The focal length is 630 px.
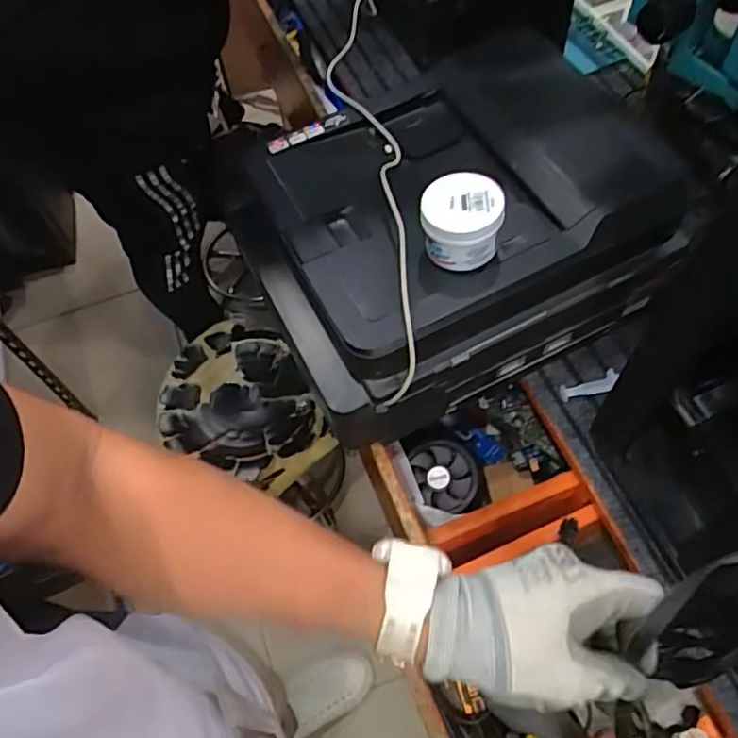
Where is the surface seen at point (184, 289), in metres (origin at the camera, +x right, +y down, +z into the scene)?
(-0.409, -0.177, 1.392)

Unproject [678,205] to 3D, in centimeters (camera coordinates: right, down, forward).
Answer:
(31.6, -16.7, 64.1)

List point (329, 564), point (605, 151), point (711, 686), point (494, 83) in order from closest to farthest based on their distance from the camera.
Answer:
point (329, 564) → point (711, 686) → point (605, 151) → point (494, 83)

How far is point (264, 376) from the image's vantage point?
45.53 inches

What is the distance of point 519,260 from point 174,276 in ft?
2.887

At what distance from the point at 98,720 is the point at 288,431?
2.742 feet

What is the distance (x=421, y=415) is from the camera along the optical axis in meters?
0.684

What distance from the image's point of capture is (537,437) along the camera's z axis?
0.818 m

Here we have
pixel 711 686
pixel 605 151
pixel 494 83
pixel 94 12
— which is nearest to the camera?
pixel 711 686

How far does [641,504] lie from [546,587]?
37.1 cm

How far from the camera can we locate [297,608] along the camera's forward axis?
0.385 m

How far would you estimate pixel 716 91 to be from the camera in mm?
796

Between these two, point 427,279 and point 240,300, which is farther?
point 240,300

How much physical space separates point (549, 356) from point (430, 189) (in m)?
0.258

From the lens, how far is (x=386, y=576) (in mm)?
375

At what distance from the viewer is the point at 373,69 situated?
1.101m

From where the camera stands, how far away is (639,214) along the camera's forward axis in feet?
2.077

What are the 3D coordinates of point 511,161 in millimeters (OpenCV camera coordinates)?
(155, -226, 686)

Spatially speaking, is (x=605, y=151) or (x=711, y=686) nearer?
(x=711, y=686)

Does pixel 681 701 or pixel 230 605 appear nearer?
pixel 230 605

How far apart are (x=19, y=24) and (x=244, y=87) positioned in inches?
64.79

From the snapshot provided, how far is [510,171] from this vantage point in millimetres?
691

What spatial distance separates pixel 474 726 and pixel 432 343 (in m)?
0.455
